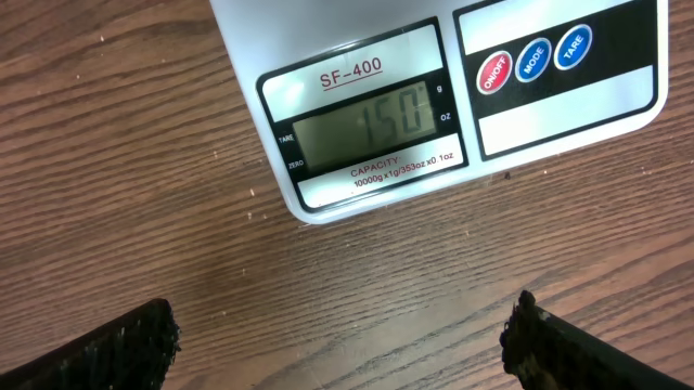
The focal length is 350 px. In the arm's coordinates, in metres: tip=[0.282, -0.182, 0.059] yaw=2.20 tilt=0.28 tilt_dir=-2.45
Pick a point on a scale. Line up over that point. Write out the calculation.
Scale: pixel (413, 95)
Spot straight below the gripper: (349, 243)
Gap right in the picture ~ 0.023 m
Gap up in the picture ~ 0.064 m
Picture right, in the arm's axes = (cos(yaw), sin(yaw)) = (cos(2.20), sin(2.20)) = (-0.589, 0.808)
Picture up, in the arm's axes = (-sin(yaw), cos(yaw)) = (-0.808, -0.589)
Move = gap right * picture right + gap up * picture up = 0.023 * (-0.589, 0.808) + 0.064 * (-0.808, -0.589) = (-0.065, -0.019) m
New position = tip + move = (0.282, -0.182) + (-0.065, -0.019) = (0.217, -0.201) m
Distance to move = sqrt((-0.065)**2 + (-0.019)**2) = 0.068 m
Lined up before the move (within 0.02 m)? 0.068 >= 0.02, so no
